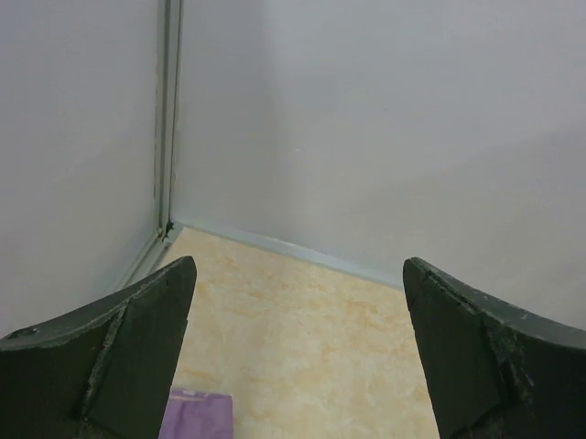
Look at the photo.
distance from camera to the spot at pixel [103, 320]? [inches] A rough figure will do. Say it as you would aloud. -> Three inches
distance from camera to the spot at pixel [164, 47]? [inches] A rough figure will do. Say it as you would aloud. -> Twenty-four inches
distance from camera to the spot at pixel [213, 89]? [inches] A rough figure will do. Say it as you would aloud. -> Twenty-six inches
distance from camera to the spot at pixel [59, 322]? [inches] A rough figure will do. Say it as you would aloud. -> Three inches
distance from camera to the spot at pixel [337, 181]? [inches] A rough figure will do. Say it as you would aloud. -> Thirty inches
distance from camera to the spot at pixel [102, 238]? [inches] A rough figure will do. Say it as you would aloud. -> Twenty-three inches
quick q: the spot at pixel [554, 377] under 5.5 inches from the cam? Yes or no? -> Yes
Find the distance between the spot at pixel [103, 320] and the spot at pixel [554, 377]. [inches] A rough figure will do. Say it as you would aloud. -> Four inches
